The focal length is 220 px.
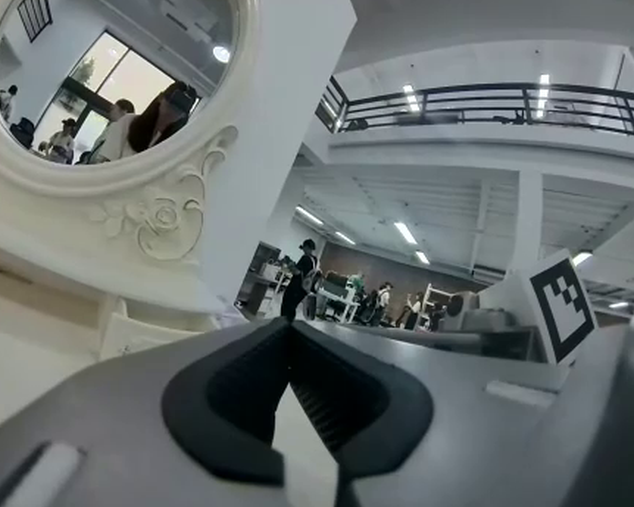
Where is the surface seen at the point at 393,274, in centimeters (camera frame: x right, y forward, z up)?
(185.0, 538.3, -52.2)

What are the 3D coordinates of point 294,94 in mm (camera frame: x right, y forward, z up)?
(-53, 528, 450)

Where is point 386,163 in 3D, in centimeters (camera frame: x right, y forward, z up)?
(88.6, 258.6, 109.1)

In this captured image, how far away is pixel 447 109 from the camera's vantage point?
2.45 metres

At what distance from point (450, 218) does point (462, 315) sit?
14.262ft

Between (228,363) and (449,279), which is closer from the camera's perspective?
(228,363)

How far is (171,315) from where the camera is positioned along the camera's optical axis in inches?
11.52

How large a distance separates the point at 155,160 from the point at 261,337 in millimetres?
369

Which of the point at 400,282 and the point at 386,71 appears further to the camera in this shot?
the point at 400,282

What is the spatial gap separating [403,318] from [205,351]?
619.9 centimetres

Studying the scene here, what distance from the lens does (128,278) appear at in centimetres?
26.0

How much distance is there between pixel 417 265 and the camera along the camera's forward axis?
207.79 inches

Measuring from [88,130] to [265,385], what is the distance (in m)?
0.46

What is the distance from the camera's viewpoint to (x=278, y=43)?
0.42m

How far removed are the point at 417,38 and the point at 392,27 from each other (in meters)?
0.43

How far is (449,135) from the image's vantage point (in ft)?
7.08

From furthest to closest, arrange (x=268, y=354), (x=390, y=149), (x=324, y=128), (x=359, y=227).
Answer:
(x=359, y=227) > (x=324, y=128) > (x=390, y=149) > (x=268, y=354)

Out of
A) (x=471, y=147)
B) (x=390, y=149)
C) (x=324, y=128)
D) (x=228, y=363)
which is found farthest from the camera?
(x=324, y=128)

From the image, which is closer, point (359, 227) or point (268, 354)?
point (268, 354)

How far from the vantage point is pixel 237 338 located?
0.278 feet

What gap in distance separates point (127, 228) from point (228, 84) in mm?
348

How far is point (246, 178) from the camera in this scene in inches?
19.32

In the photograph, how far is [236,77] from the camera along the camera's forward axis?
352 millimetres
